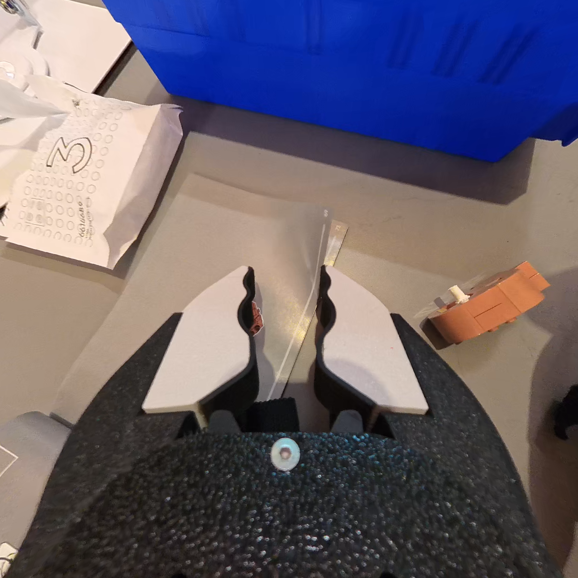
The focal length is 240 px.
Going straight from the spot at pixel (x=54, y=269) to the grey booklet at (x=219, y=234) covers 12 cm.
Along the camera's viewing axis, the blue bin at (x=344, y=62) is 14 cm out.
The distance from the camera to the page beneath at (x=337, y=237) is 16 cm.
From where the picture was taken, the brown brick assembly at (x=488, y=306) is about 12 cm away.
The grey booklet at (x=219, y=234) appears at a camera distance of 17 cm.
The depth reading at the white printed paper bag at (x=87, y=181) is 16 cm.
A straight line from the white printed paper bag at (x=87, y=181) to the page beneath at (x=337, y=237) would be 17 cm long.
